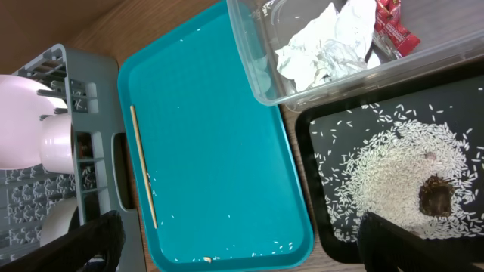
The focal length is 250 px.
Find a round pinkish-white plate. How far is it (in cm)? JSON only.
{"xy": [24, 106], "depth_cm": 49.3}
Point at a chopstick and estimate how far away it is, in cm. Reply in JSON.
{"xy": [131, 108], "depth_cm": 48.2}
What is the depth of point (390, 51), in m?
0.260
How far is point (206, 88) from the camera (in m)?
0.408
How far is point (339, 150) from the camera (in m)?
0.313
